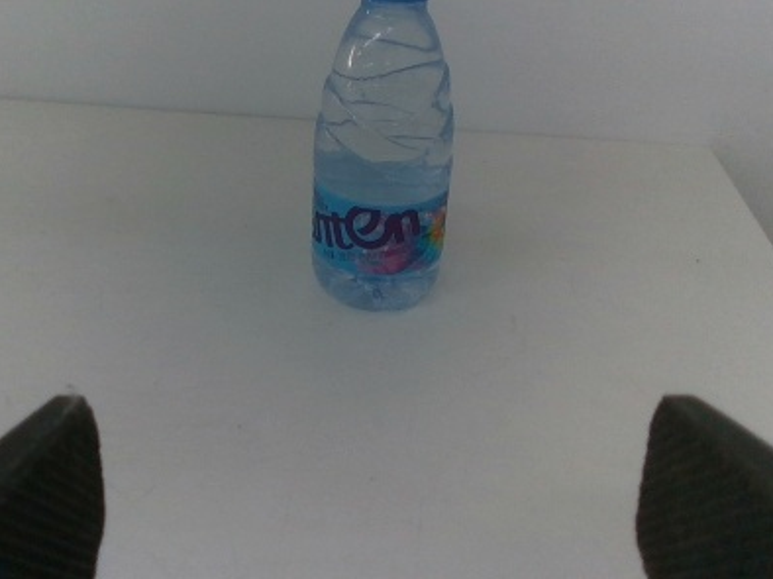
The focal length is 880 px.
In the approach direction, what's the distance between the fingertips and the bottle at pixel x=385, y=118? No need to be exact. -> About 28 cm.
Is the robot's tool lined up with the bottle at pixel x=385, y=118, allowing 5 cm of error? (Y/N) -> Y
